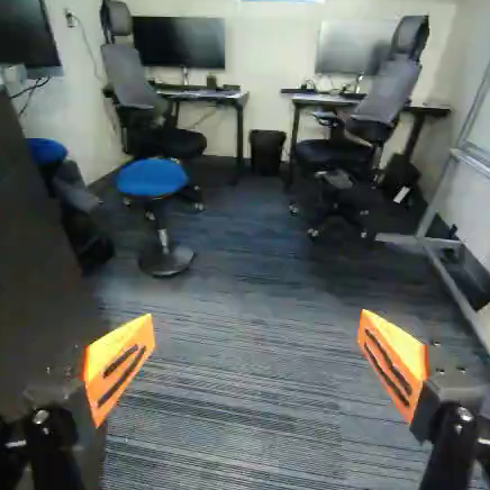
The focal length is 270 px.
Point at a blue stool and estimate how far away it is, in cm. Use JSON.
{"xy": [148, 181], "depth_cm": 119.5}
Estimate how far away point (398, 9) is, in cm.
212.8
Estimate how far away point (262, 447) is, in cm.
87.1
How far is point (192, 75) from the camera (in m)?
2.605
